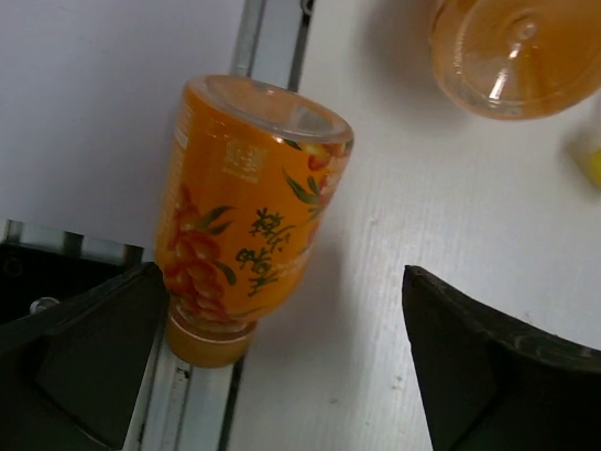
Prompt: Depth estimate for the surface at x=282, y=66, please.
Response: ~8.3 inches

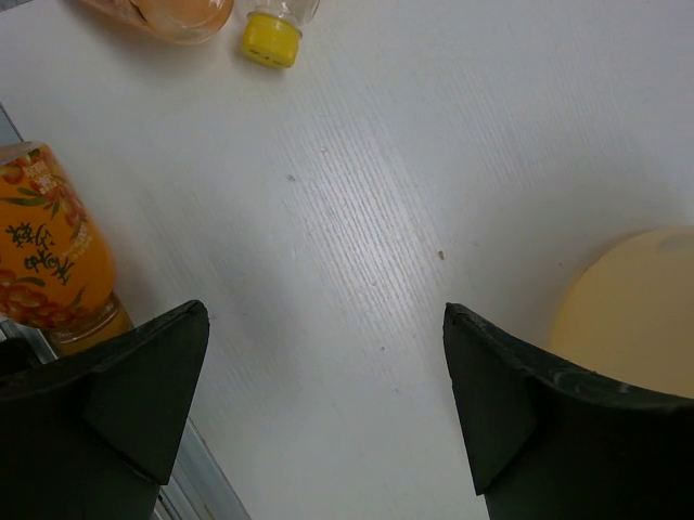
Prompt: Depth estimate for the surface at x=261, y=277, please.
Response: ~11.1 inches

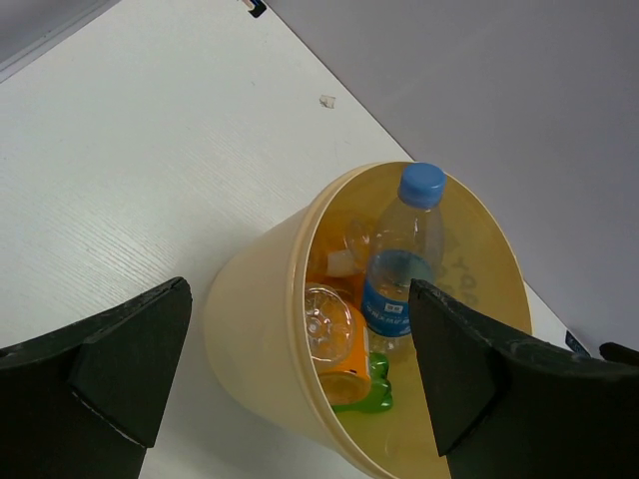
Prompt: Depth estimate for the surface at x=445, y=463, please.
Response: ~4.3 inches

